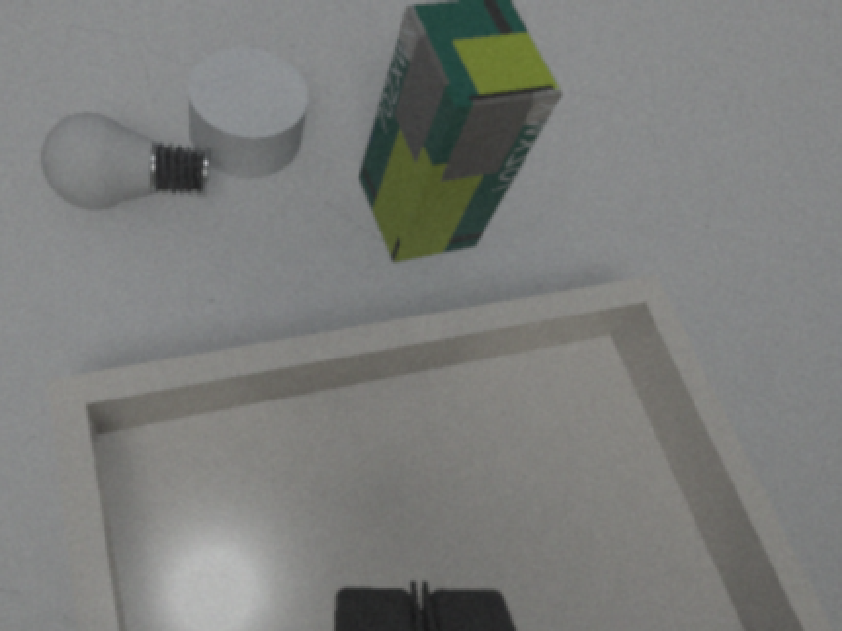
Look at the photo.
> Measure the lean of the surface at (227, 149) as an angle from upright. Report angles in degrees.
0°
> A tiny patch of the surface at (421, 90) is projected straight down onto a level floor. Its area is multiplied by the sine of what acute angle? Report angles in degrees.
0°
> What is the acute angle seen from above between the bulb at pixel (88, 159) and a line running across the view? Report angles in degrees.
4°
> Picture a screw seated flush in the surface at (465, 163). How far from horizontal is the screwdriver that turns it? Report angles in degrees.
0°
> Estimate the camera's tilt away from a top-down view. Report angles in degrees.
32°
